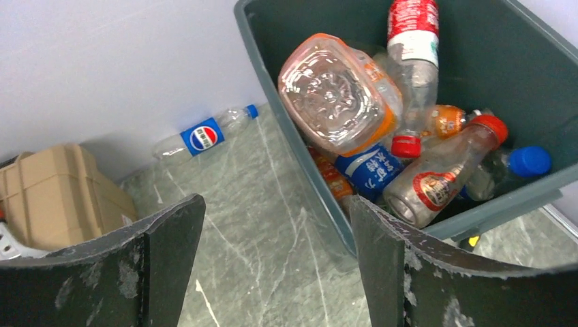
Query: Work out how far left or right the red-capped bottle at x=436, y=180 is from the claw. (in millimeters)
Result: That's 154 millimeters right.
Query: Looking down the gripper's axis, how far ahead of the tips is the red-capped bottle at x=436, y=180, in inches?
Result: 3.7 inches or so.
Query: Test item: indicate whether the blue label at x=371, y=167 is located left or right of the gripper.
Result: Right, that's it.
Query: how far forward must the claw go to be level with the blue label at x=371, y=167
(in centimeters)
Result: Around 13.5 centimeters forward.
